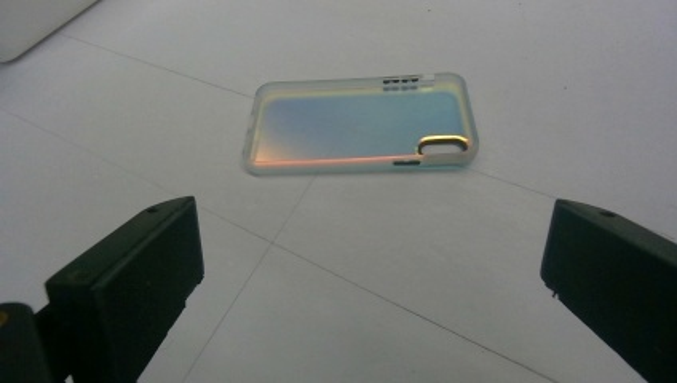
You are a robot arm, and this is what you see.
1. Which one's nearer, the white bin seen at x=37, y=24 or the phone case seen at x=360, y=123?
phone case
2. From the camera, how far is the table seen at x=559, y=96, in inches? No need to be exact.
9
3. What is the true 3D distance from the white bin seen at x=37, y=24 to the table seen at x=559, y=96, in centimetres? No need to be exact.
45
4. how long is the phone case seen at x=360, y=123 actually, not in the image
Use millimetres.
155
